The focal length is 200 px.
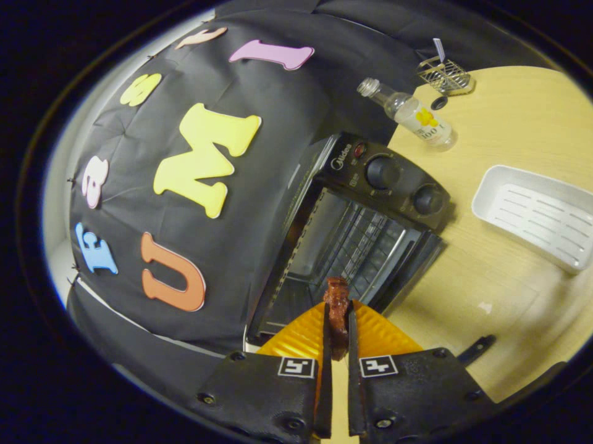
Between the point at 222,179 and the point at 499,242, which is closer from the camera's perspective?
the point at 499,242

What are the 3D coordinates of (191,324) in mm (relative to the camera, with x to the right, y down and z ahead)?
(-485, 484, 653)

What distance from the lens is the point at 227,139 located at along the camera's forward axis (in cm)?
51.8

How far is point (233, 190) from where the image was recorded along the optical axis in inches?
21.78

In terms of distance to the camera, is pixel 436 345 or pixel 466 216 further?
pixel 466 216

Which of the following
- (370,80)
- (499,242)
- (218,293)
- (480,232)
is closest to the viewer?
(499,242)

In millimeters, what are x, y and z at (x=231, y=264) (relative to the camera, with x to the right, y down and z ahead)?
(-212, 152, 600)

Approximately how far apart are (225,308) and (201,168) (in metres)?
0.549

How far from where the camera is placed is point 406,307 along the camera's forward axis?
0.777ft

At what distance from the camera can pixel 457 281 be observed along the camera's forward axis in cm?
17.2

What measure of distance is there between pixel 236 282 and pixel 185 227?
262mm

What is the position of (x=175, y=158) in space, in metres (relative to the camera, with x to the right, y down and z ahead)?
(-0.408, -0.232, 0.522)

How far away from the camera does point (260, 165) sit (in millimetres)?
539

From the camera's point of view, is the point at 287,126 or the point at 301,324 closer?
the point at 301,324

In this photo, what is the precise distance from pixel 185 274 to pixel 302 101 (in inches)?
29.13

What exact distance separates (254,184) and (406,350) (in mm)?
553

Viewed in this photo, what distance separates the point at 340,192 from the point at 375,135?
0.484 metres

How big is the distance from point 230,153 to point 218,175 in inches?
3.20

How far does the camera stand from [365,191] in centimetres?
17.0

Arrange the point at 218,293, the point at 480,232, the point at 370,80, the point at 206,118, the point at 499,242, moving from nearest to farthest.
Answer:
1. the point at 499,242
2. the point at 480,232
3. the point at 370,80
4. the point at 206,118
5. the point at 218,293

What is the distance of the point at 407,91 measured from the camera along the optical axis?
1.517 ft

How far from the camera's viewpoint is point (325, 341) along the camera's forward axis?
0.076 m

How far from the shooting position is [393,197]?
0.178 meters
